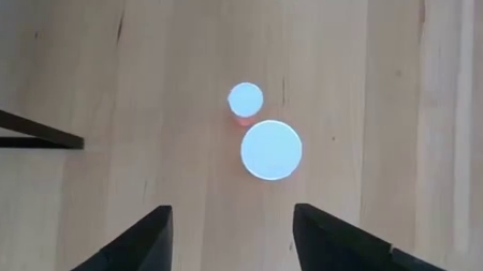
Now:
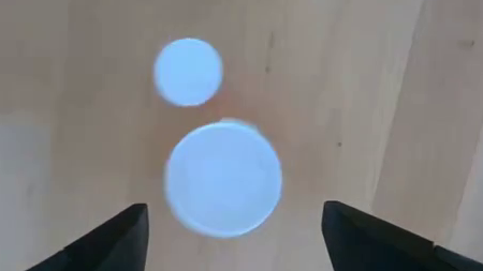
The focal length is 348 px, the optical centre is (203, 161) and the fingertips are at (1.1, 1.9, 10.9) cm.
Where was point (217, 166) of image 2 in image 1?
[268, 142]
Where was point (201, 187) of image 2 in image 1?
[261, 154]
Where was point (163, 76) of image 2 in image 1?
[232, 103]
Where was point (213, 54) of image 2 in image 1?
[258, 88]
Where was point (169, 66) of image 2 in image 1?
[237, 96]
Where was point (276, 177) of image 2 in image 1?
[299, 147]
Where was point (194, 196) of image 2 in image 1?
[257, 159]
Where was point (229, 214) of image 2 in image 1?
[276, 167]
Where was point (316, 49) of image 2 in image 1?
[311, 83]
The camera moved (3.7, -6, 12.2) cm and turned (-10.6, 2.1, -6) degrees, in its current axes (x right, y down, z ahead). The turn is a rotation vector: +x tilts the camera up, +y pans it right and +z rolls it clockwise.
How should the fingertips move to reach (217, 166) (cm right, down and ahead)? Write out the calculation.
In image 1: (268, 142)
Lens distortion: small
With the camera's turn undone = (268, 142) rotated by (10.6, -2.1, 6) degrees = (261, 83)
Disparity in y = 83 - 166 = -83 px
Pixels from centre = 83 - 161 = -78 px
Depth = (focal length * move down - pixels from centre * move ahead) / disparity = (348 * (-6) - (-78) * 12.2) / (-83) = (-2088 - (-951.6)) / (-83) = -1136.4 / (-83) = 13.7 cm
Right of the camera = (x - centre x) * depth / focal length = (217 - 203) * 13.7 / 348 = 0.6 cm
Down from the camera = (y - centre y) * depth / focal length = (166 - 161) * 13.7 / 348 = 0.2 cm
Offset = (right, down, depth) - fingertips = (0.6, 0.2, 13.7) - (1.1, 1.9, 10.9) = (-0.5, -1.7, 2.8) cm
If I closed now, would that point be between the fingertips? no
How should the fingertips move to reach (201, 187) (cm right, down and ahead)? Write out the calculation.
In image 1: (261, 154)
Lens distortion: small
With the camera's turn undone = (261, 154) rotated by (10.6, -2.1, 6) degrees = (253, 95)
Disparity in y = 95 - 187 = -92 px
Pixels from centre = 95 - 161 = -66 px
Depth = (focal length * move down - pixels from centre * move ahead) / disparity = (348 * (-6) - (-66) * 12.2) / (-92) = (-2088 - (-805.2)) / (-92) = -1282.8 / (-92) = 13.9 cm
Right of the camera = (x - centre x) * depth / focal length = (201 - 203) * 13.9 / 348 = -0.1 cm
Down from the camera = (y - centre y) * depth / focal length = (187 - 161) * 13.9 / 348 = 1.0 cm
Offset = (right, down, depth) - fingertips = (-0.1, 1.0, 13.9) - (1.1, 1.9, 10.9) = (-1.2, -0.9, 3.0) cm
If I closed now, would that point be between the fingertips? no
